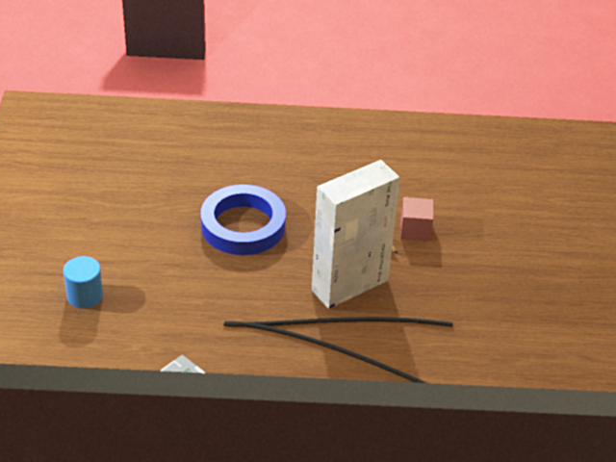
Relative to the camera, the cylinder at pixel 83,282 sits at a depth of 145 centimetres.
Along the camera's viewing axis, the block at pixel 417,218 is 156 centimetres out.
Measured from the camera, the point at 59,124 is 173 centimetres away.
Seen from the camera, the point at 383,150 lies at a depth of 172 centimetres.
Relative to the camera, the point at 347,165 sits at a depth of 169 centimetres.
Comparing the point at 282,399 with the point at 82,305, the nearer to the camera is the point at 282,399.
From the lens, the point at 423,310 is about 149 centimetres away.
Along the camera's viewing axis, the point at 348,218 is 140 centimetres out.
